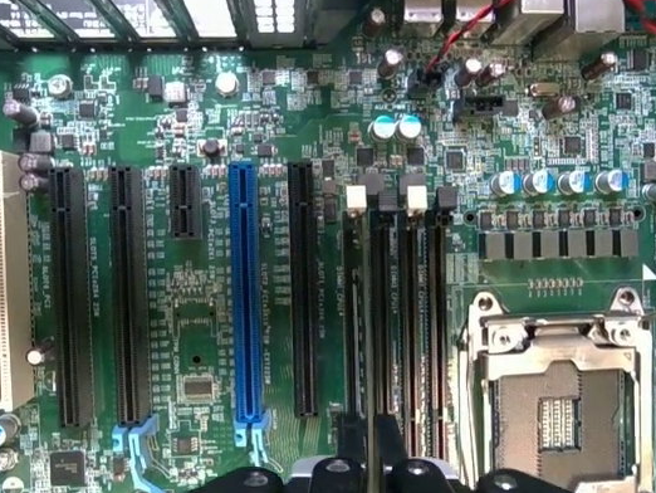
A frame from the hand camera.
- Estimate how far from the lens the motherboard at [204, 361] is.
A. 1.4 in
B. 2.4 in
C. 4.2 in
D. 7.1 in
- D
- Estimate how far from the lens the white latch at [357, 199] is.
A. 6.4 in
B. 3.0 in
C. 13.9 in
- A
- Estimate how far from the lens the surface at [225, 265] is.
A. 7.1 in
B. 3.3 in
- A
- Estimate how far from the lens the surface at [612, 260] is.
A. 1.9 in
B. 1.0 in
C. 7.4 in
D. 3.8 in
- C
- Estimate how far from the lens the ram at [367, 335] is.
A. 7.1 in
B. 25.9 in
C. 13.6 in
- A
